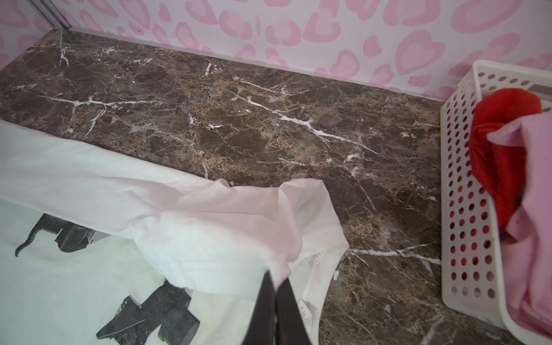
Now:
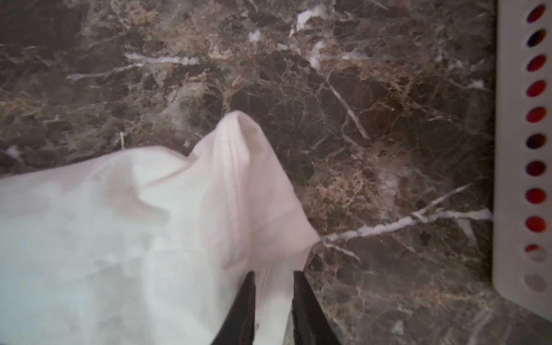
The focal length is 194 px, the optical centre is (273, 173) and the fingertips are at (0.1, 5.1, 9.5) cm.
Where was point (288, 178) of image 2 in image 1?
[337, 216]
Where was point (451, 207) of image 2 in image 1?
[418, 252]
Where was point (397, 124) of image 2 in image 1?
[390, 207]
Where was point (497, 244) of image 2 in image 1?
[443, 276]
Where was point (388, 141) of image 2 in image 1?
[385, 213]
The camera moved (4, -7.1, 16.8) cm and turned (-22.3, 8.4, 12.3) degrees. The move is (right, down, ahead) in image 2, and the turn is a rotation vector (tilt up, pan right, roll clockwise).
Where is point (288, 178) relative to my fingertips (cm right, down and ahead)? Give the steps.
Match in image 1: (337, 216)
Lens distortion: small, but non-square pixels can throw off triangulation
Depth: about 12.6 cm
Right of the camera = (x - centre x) * depth / focal length = (288 - 273) * 12.6 / 194 = 1.0 cm
Down from the camera = (y - centre y) * depth / focal length = (178 - 173) * 12.6 / 194 = 0.3 cm
Offset = (right, down, depth) - fingertips = (1.0, 0.3, 12.6) - (0.1, 5.1, 9.5) = (0.9, -4.8, 3.1) cm
Would closing now pinch that exact spot? no
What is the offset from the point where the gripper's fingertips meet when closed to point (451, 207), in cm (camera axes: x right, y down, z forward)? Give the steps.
Match in image 1: (418, 252)
Lens distortion: small
Corrected for the turn = (418, 252) rotated by (22.3, -8.4, -12.3) degrees = (377, 145)
Parallax in x = 377 - 451 = -74 px
Pixels from centre = 377 - 273 = 104 px
Depth = (focal length * move right - pixels from centre * move ahead) / parallax = (194 * 4 - 104 * 16.8) / (-74) = (776 - 1747.2) / (-74) = -971.2 / (-74) = 13.1 cm
Right of the camera = (x - centre x) * depth / focal length = (451 - 273) * 13.1 / 194 = 12.0 cm
Down from the camera = (y - centre y) * depth / focal length = (207 - 173) * 13.1 / 194 = 2.3 cm
Offset = (right, down, depth) - fingertips = (12.0, 2.3, 13.1) - (0.1, 5.1, 9.5) = (11.9, -2.8, 3.6) cm
Would closing now pinch that exact spot? no
